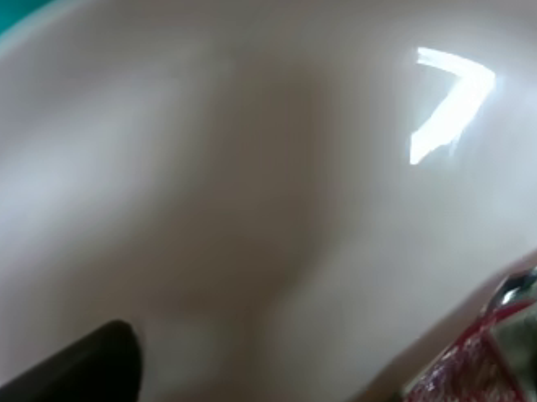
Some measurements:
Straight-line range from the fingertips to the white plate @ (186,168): 4.3 centimetres.
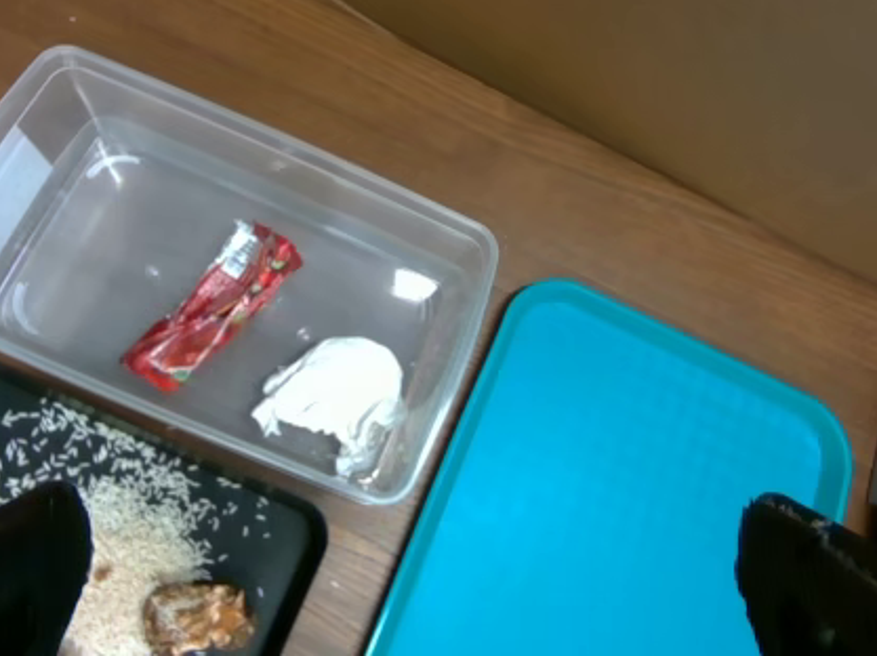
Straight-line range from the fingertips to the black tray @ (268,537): 40.5 centimetres.
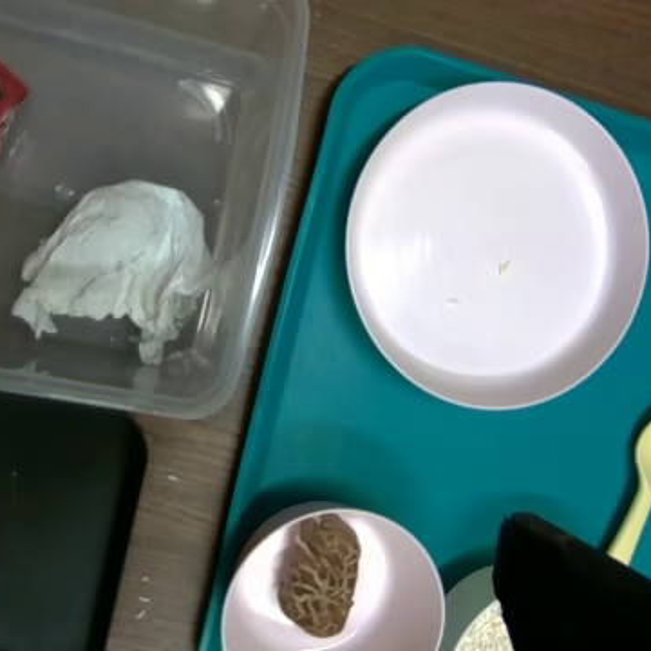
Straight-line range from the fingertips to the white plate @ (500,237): 31.5 centimetres.
